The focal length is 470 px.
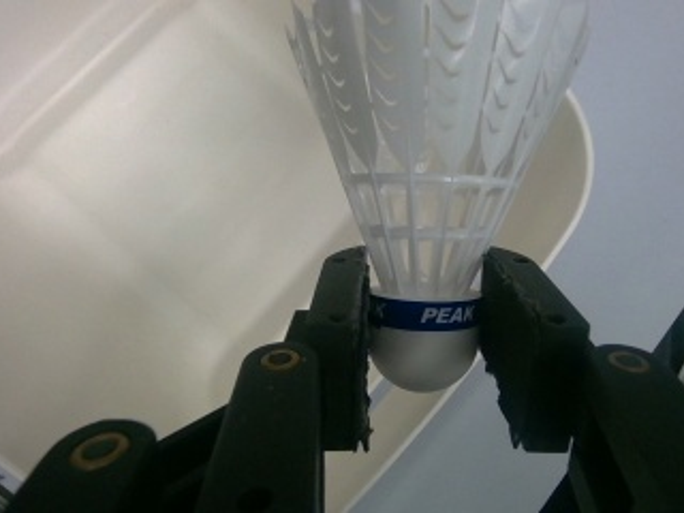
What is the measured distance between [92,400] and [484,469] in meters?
0.227

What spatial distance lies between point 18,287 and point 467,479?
10.90 inches

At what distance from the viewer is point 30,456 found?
257mm

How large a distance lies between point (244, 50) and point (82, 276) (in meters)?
0.157

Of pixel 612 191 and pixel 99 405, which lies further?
pixel 612 191

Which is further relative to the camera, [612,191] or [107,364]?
[612,191]

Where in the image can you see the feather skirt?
[434,118]

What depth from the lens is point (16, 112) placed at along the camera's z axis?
10.54 inches

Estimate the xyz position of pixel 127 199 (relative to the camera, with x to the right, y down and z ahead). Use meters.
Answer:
(-0.119, -0.032, 0.271)

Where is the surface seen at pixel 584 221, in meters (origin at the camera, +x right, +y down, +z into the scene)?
(0.157, -0.023, 0.287)

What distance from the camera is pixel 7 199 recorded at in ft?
0.877

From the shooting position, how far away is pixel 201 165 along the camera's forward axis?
27.3cm

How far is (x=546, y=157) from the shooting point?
15.2cm

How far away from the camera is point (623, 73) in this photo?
11.48 inches

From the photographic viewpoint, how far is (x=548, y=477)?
0.276 metres

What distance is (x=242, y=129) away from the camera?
0.903 ft

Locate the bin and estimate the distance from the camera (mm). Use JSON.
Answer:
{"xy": [92, 266], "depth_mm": 268}

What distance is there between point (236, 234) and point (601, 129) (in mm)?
242
